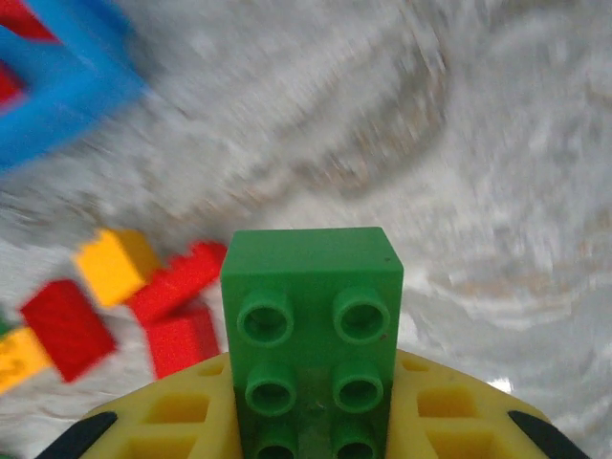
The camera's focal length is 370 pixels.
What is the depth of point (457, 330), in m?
0.227
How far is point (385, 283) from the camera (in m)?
0.066
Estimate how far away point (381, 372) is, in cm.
7.2
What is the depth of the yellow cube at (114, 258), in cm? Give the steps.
Physical size ≈ 4.3 cm
Edges: (98, 235), (136, 291)
Apparent size = sqrt((136 - 98)^2 + (291 - 235)^2) = 68 px
Distance = focal length * physical size / apparent size = 370 * 4.3 / 68 = 23.4 cm
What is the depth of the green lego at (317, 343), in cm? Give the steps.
Physical size ≈ 3.2 cm
Edges: (229, 343), (396, 343)
Apparent size = 396 - 229 = 167 px
Distance = focal length * physical size / apparent size = 370 * 3.2 / 167 = 7.1 cm
